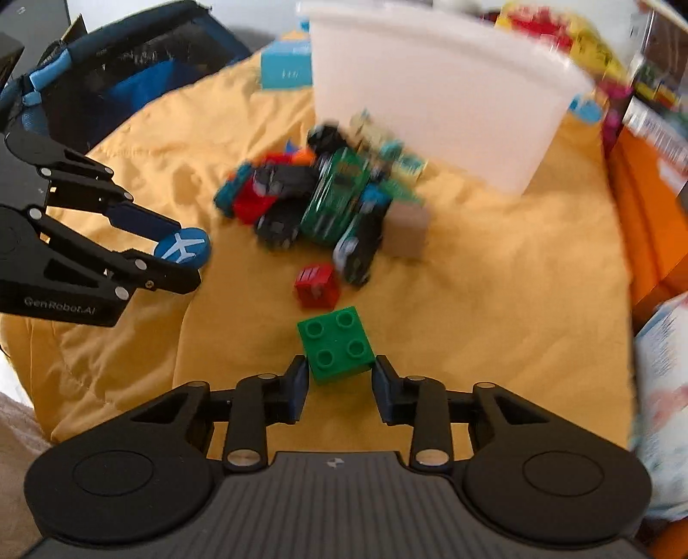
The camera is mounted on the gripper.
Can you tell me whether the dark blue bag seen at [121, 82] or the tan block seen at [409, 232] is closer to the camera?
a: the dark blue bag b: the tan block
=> b
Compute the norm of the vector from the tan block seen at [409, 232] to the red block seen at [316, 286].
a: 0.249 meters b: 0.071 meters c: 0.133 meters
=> b
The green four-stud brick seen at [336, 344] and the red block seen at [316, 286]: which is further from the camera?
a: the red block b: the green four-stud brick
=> a
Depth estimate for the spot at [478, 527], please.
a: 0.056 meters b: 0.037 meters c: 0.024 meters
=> b
